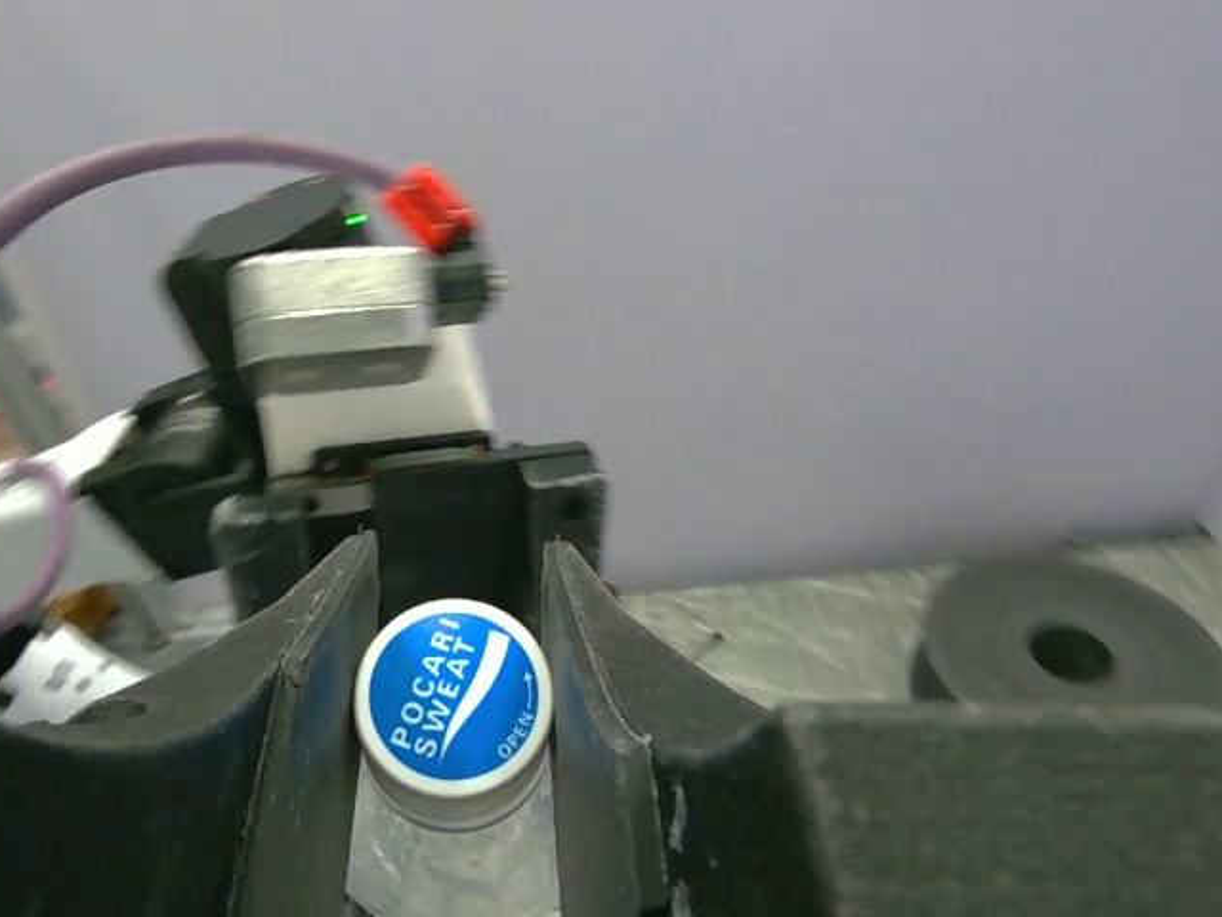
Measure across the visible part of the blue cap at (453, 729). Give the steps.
True size ≈ 3.2 cm
Opposite edges: (453, 600), (453, 830)
Size in the image = 830 − 600 = 230 px
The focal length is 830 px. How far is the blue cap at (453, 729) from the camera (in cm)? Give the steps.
Distance = focal length × true size ÷ size in the image = 830 × 3.2 ÷ 230 = 11.5 cm
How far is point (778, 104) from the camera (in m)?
0.549
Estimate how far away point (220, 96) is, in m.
0.552
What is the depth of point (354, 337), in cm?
17.5
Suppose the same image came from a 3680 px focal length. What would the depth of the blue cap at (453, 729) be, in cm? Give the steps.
Distance = focal length × true size ÷ size in the image = 3680 × 3.2 ÷ 230 = 51.2 cm
